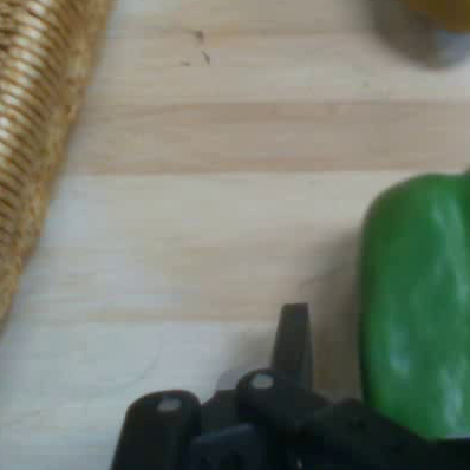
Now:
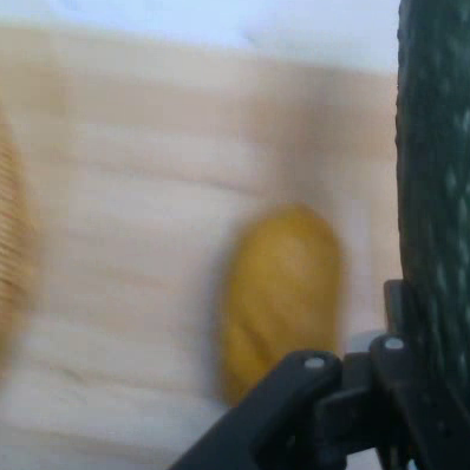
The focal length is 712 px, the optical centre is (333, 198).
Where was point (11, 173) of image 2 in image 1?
out of view
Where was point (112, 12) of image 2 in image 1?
out of view
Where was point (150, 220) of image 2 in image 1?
out of view
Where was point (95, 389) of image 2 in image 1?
[231, 52]
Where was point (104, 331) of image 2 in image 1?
out of view
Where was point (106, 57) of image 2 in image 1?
out of view
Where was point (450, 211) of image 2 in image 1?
out of view
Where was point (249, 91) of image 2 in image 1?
out of view
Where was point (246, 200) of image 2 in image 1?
out of view
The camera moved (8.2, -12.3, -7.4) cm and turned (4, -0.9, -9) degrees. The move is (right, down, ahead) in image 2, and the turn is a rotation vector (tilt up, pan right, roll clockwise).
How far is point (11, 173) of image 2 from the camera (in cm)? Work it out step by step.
Match in image 1: out of view, so can't triangulate
Depth ≈ 31.2 cm
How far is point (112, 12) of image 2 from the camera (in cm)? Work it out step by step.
Match in image 1: out of view, so can't triangulate
Depth ≈ 36.7 cm
